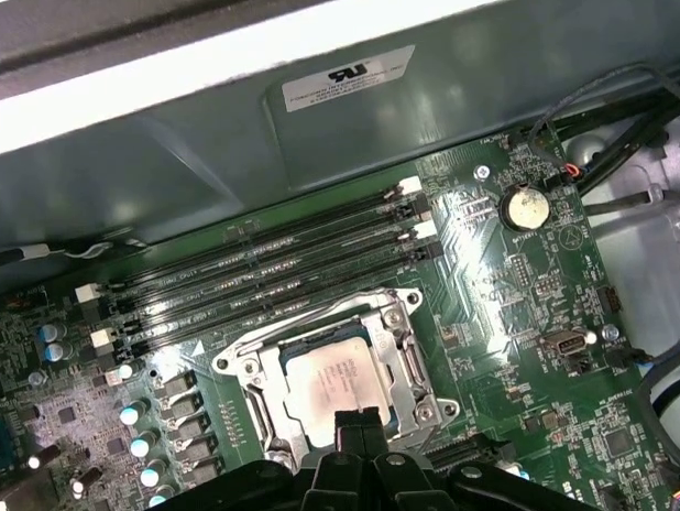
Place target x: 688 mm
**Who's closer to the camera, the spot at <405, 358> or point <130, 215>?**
Point <130, 215>

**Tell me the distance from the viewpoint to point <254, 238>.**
20.3 centimetres

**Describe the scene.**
A green motherboard sits inside a grey metal computer case, with a processor in a metal socket frame near the middle and a row of dark memory slots above it. A round coin cell battery is at the upper right, and cables run along the right side. A black gripper reaches in from the bottom edge, in front of the processor.

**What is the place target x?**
The place target x is 688 mm.

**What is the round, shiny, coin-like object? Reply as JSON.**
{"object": "coin cell battery"}

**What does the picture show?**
A black gripper is positioned over the processor on a green motherboard inside a metal computer case.

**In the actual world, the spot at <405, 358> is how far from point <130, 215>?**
13.1 centimetres

